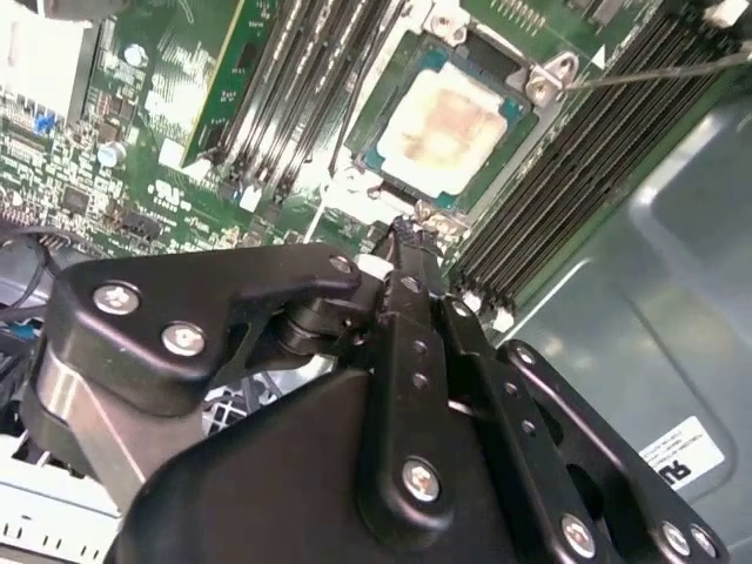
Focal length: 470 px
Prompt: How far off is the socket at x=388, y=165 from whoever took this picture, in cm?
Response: 19.9 cm

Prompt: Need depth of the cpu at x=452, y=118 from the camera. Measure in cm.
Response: 18.7 cm

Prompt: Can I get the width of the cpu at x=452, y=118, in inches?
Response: 1.7 in

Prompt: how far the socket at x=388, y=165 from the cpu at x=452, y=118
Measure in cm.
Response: 3.3 cm

